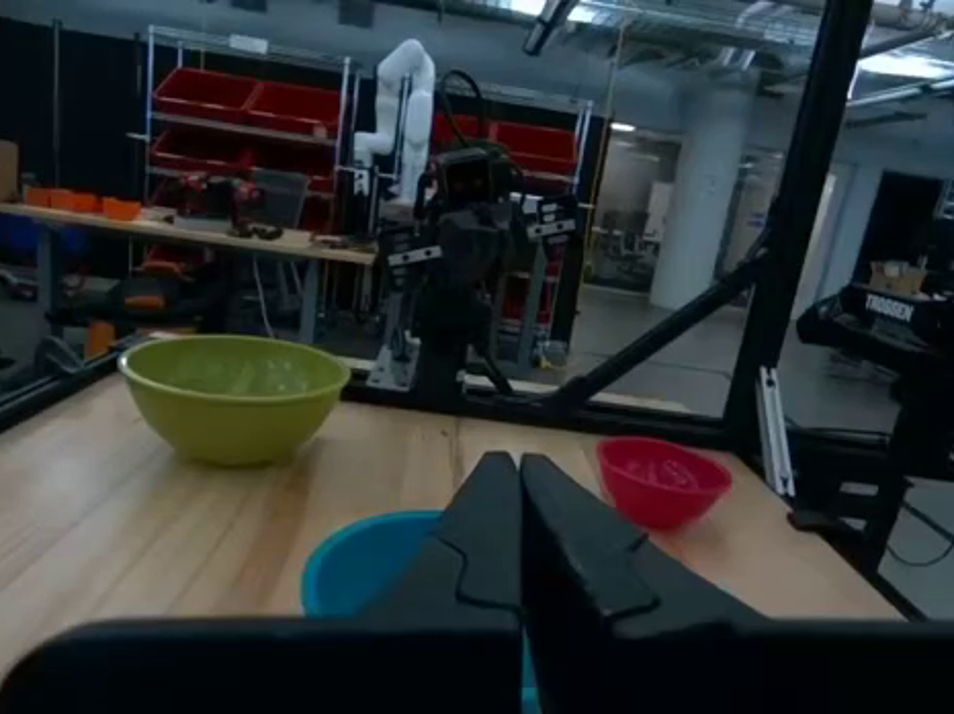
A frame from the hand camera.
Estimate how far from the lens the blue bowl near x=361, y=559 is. 361 mm
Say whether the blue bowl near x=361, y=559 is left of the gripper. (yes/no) yes
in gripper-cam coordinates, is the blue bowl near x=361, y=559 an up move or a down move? down
